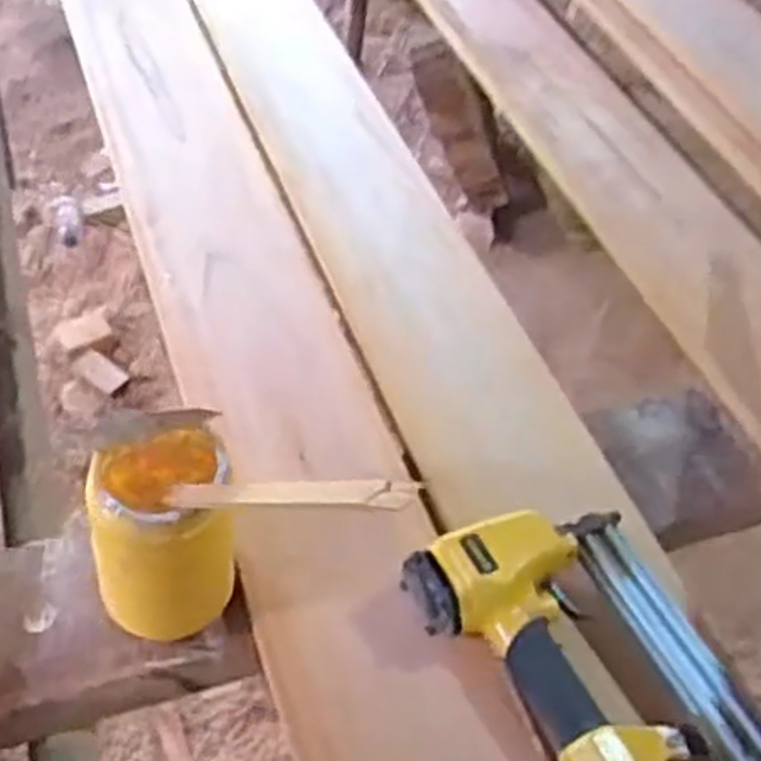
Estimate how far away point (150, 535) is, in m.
0.649
